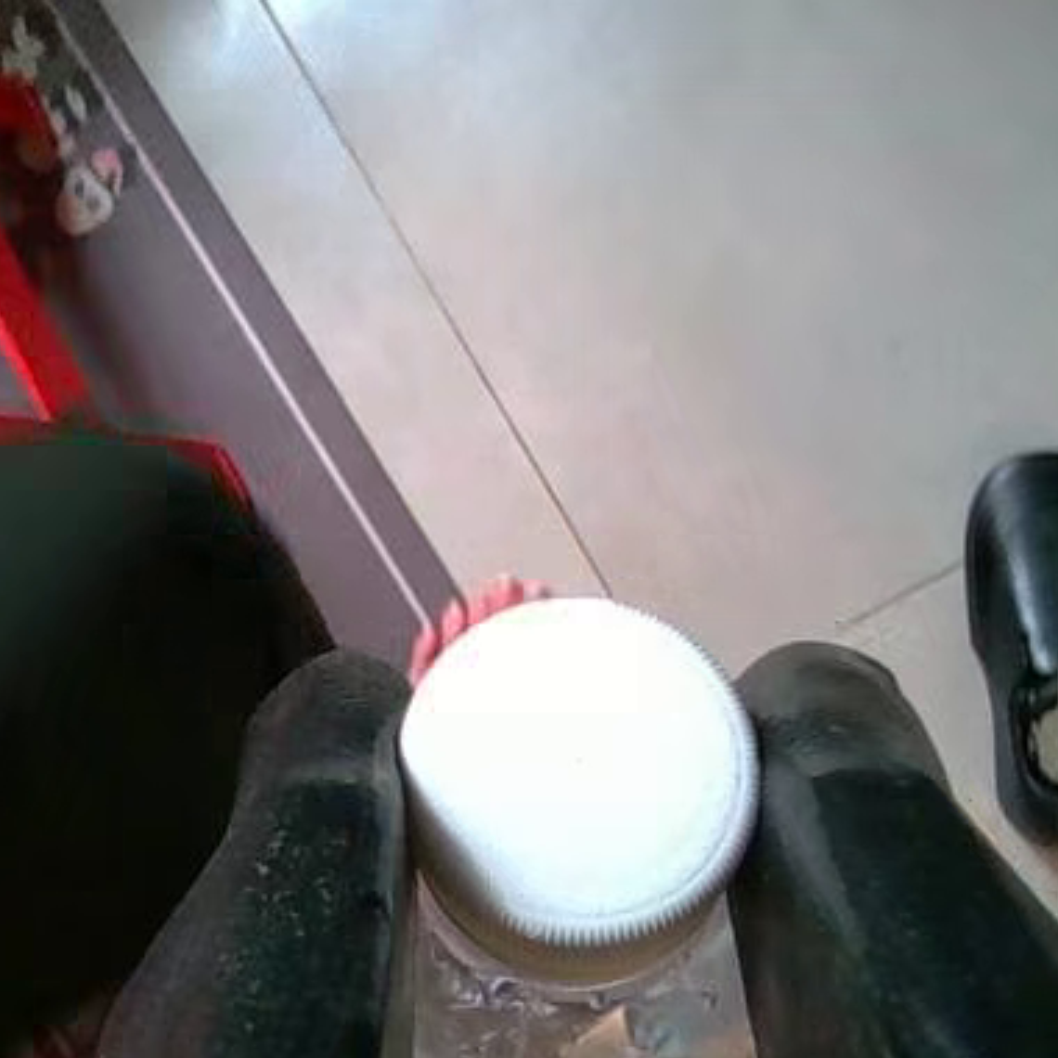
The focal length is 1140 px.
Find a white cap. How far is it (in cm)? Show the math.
Location: (574, 744)
Endpoints: (579, 599), (579, 978)
Size in pixels = 978 - 599 = 379 px
Real size ~ 2.9 cm
Depth = focal length * real size / size in pixels = 1140 * 2.9 / 379 = 8.7 cm
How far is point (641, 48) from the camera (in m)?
0.632
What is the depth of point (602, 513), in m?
0.675
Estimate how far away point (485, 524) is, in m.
0.698
